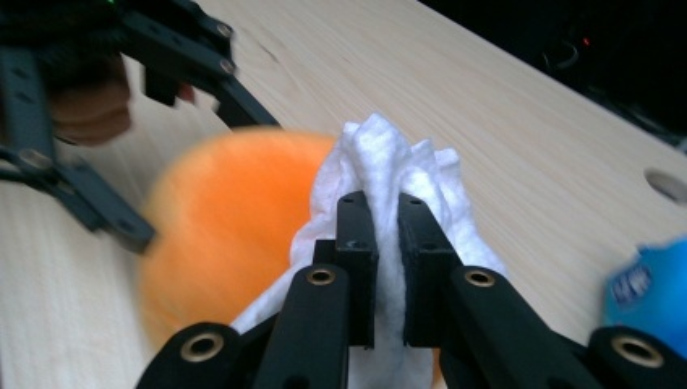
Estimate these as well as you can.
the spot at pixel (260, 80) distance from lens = 0.37m
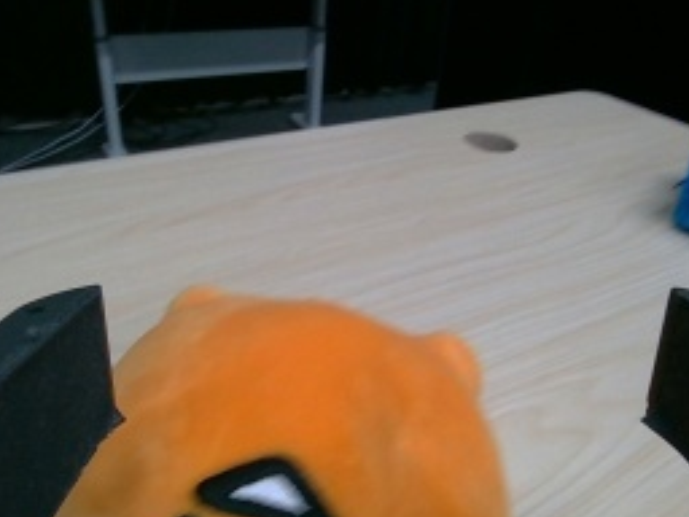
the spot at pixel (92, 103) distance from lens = 2.13m
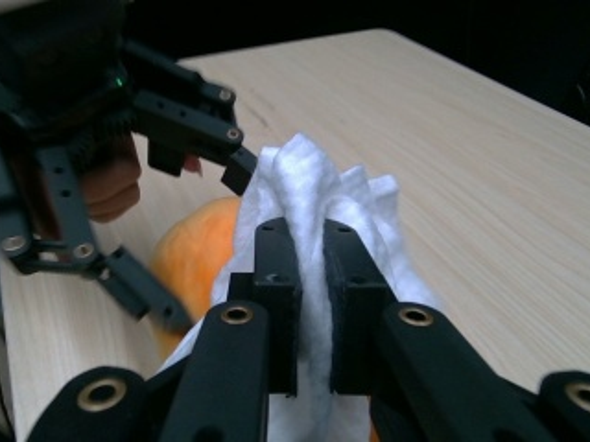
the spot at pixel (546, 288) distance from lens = 0.30m
